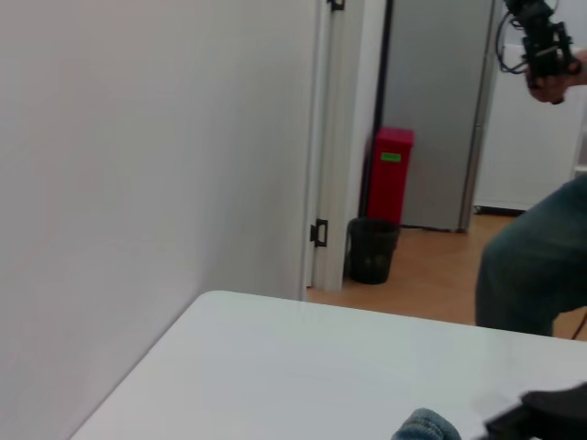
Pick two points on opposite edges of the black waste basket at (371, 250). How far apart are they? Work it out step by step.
Real size ≈ 30.5 cm
Edge pixels: (363, 282), (375, 219)
Size in pixels = √((375 − 363)² + (282 − 219)²) = 64 px
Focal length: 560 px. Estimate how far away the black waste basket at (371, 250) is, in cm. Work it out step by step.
Depth = focal length × real size / size in pixels = 560 × 30.5 / 64 = 266.9 cm
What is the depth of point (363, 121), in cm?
260.9
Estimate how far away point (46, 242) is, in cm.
43.7
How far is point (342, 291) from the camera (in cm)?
255.1
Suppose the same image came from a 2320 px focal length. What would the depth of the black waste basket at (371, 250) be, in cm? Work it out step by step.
Depth = focal length × real size / size in pixels = 2320 × 30.5 / 64 = 1105.6 cm
